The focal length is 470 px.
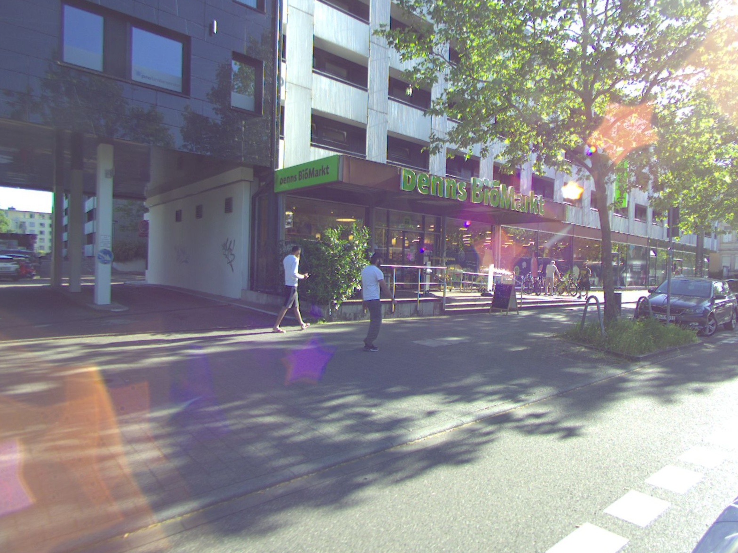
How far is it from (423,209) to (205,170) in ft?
27.8

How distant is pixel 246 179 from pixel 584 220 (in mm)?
25937

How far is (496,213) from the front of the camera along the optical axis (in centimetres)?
1912

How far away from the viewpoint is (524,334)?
10380 mm

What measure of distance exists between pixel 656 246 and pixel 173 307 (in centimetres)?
3824

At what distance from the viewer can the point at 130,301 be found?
1422 cm

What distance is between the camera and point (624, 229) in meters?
37.1

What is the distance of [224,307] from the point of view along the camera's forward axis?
43.7 feet

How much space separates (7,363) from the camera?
20.4ft

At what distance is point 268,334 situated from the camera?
30.2ft

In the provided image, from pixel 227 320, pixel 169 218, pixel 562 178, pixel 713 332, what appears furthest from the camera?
pixel 562 178

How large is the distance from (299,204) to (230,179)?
8.33 ft

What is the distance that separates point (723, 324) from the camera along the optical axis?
1429cm

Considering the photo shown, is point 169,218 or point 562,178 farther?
point 562,178

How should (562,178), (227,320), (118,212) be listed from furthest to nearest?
(118,212) > (562,178) > (227,320)

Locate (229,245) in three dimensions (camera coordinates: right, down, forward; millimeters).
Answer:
(-4735, -1024, 15816)

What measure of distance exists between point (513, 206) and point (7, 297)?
17.1 metres

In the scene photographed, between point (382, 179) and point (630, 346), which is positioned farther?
point (382, 179)

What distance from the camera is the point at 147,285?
21.2m

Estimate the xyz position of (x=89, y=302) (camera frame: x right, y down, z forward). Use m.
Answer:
(-7.48, 0.67, 12.50)

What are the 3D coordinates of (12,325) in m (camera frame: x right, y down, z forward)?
(-7.10, 0.93, 9.32)

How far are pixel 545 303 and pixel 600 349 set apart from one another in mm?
9758

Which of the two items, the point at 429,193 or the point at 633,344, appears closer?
the point at 633,344
